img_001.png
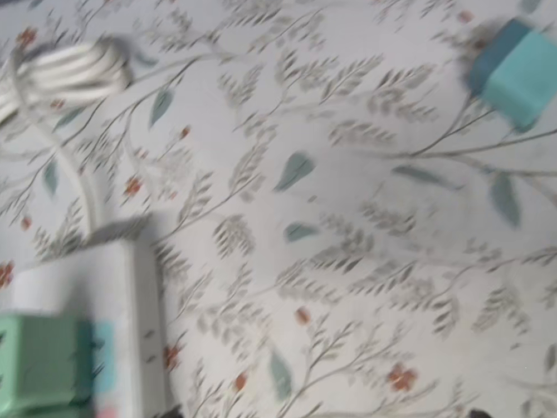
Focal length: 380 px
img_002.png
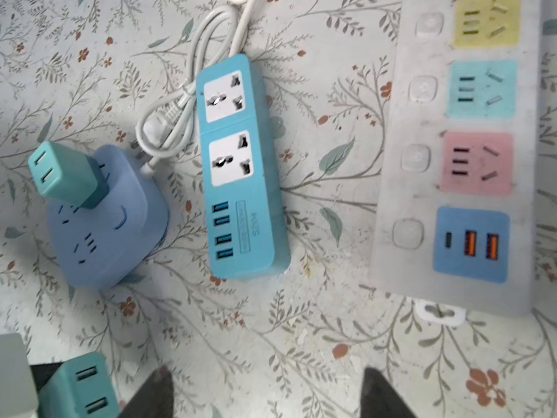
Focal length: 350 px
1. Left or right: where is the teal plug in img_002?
Left.
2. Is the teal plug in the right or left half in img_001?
Right.
